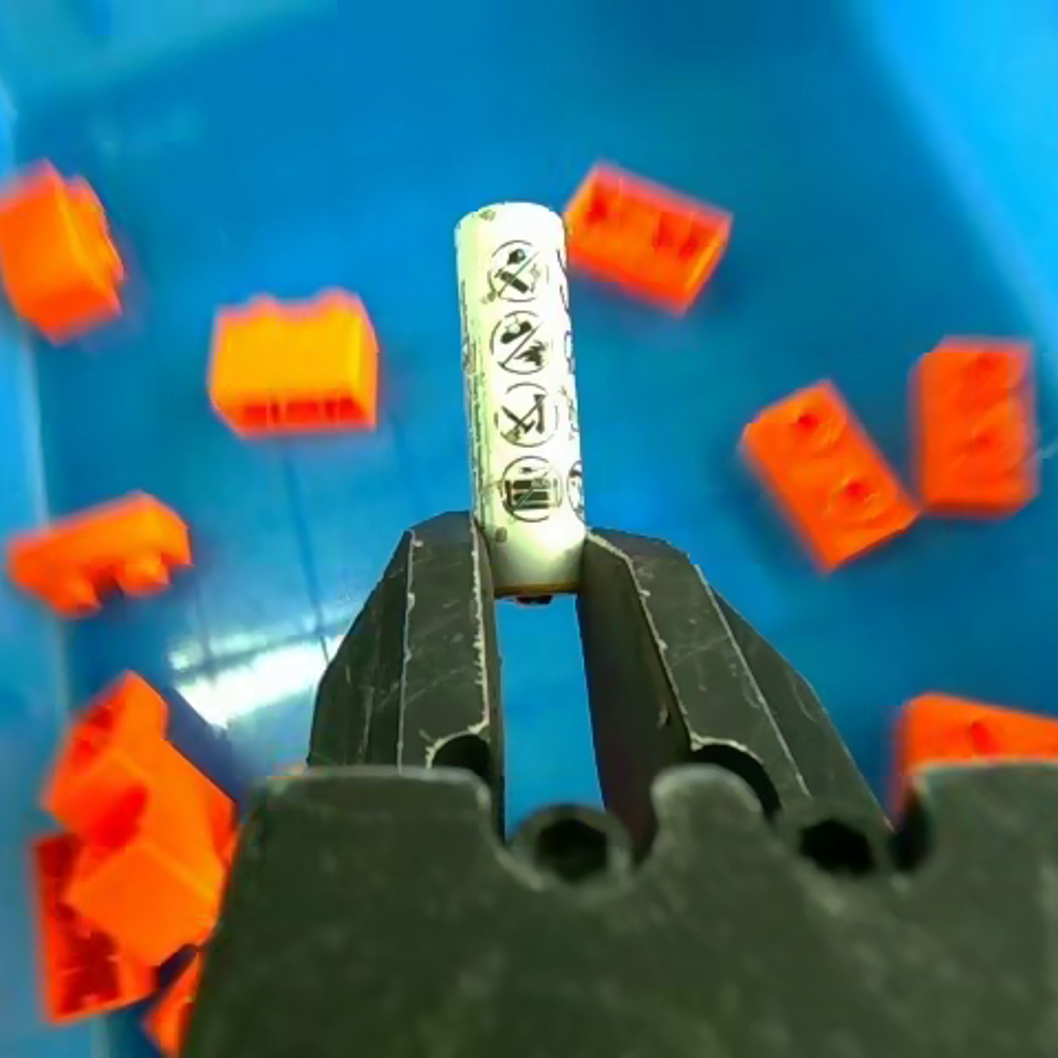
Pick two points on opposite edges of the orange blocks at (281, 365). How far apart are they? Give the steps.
Real size ≈ 3.5 cm
Edge pixels: (208, 372), (377, 358)
Size in pixels = √((377 − 208)² + (372 − 358)²) = 170 px
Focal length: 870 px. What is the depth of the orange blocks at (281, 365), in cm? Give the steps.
Distance from the camera = focal length × real size ÷ size in pixels = 870 × 3.5 ÷ 170 = 17.9 cm
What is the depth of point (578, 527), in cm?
10.5
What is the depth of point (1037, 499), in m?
0.16
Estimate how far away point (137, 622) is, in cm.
18.4
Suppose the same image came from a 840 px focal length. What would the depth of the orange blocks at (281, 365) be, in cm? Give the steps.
Distance from the camera = focal length × real size ÷ size in pixels = 840 × 3.5 ÷ 170 = 17.3 cm
